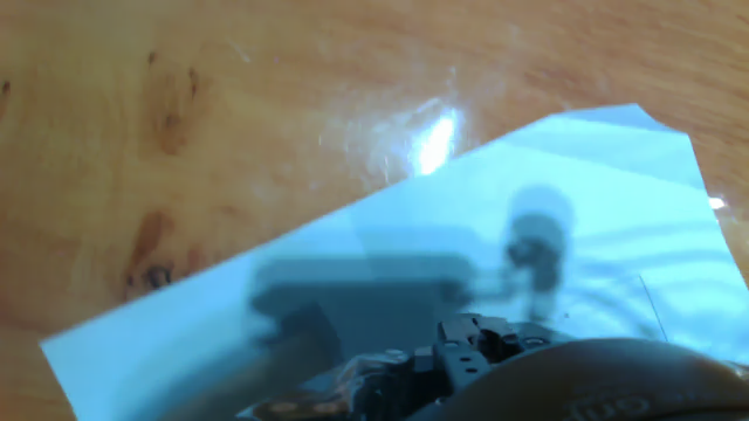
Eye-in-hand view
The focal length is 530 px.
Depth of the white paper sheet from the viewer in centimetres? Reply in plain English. Roughly 24.6 cm.
